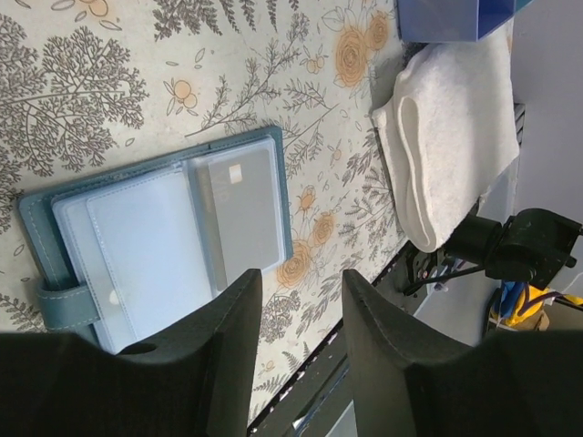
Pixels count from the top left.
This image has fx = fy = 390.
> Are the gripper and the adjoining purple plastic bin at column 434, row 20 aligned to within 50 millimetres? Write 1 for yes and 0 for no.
0
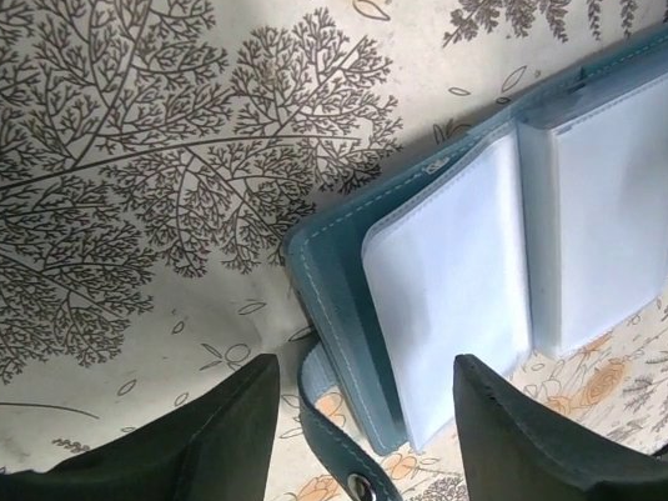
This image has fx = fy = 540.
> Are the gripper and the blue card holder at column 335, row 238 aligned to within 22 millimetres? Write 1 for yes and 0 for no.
0
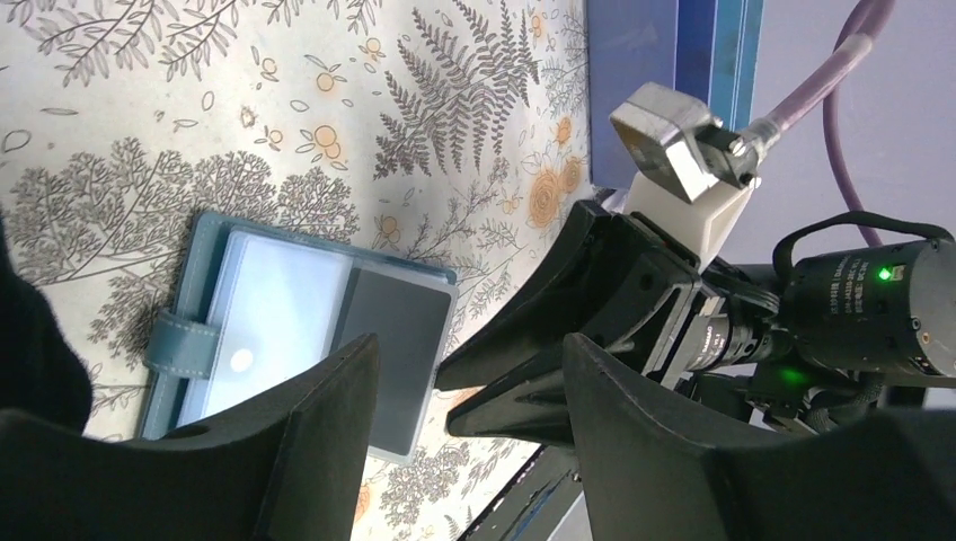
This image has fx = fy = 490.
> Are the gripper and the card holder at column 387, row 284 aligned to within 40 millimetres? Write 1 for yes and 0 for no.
0
